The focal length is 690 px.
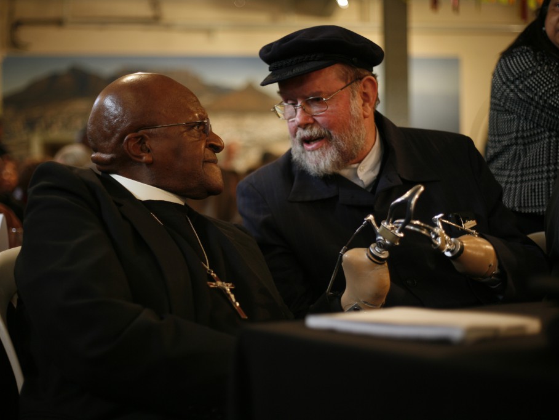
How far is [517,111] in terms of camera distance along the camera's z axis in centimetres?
275

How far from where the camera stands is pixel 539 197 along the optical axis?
106 inches

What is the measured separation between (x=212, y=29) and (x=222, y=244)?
10.6m

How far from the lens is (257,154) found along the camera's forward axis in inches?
488

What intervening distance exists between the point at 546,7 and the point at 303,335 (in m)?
2.32

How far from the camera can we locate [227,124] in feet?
40.4

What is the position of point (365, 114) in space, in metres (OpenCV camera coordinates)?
(0.33, -0.36, 2.63)

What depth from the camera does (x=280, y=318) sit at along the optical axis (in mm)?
2008

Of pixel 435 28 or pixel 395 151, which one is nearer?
pixel 395 151

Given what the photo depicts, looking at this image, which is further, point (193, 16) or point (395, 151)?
point (193, 16)

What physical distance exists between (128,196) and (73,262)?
0.39 metres

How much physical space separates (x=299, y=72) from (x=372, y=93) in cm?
36

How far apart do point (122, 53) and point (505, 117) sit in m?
10.1

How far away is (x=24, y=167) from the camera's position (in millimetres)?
5111

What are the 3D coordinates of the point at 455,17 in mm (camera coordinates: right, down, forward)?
(3146, -3427, 12394)

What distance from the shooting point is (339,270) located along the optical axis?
7.81ft

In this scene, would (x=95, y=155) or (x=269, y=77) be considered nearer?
(x=95, y=155)

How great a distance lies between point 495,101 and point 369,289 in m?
1.36

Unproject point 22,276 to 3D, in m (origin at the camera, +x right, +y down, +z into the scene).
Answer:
(-0.58, 0.15, 1.55)

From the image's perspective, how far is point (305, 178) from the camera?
8.44 feet

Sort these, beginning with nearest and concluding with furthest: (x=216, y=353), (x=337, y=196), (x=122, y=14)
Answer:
(x=216, y=353), (x=337, y=196), (x=122, y=14)

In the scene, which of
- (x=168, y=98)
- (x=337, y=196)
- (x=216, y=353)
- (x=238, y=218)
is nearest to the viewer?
(x=216, y=353)

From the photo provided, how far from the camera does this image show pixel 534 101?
2.67 meters
